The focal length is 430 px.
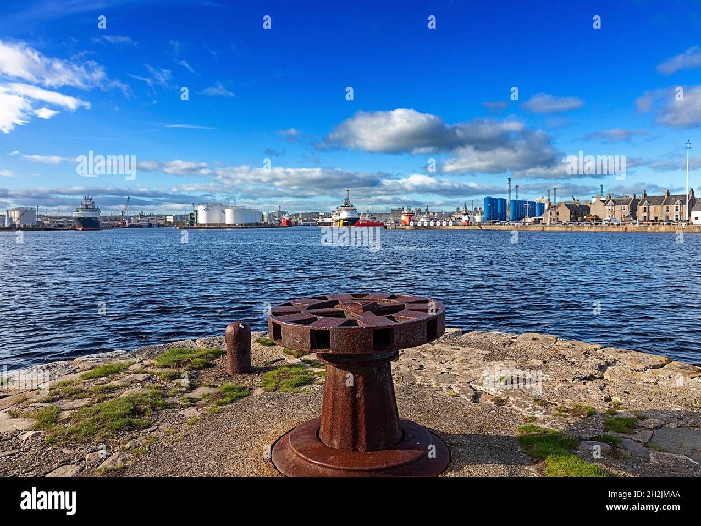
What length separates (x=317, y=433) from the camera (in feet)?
15.2

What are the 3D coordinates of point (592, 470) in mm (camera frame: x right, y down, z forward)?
(2253, 1928, 4005)

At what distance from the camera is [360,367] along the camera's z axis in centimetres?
412

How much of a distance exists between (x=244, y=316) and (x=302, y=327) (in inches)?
498

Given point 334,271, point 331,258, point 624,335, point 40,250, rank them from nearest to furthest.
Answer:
point 624,335 → point 334,271 → point 331,258 → point 40,250

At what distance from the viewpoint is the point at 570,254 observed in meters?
44.9

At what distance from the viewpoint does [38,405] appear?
5852 millimetres

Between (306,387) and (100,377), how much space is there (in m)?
3.46

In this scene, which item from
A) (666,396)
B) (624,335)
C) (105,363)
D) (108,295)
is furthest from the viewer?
(108,295)

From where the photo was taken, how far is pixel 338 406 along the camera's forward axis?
4.30m

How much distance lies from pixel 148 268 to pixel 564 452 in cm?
3428

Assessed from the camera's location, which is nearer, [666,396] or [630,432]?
[630,432]

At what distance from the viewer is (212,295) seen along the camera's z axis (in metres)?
20.7

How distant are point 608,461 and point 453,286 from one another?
19.0 metres

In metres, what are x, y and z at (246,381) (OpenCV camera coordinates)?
(-1.69, 1.91, 6.96)

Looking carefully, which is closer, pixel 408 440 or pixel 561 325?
pixel 408 440

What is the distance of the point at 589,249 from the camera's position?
52.0 meters

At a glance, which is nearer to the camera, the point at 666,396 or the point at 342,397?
the point at 342,397

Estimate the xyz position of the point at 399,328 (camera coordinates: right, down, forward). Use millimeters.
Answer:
(441, 588, 3875)

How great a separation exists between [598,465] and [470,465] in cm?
121

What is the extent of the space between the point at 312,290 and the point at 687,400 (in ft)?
57.6

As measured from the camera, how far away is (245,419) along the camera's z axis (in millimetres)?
5432

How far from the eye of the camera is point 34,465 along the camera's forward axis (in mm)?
4349
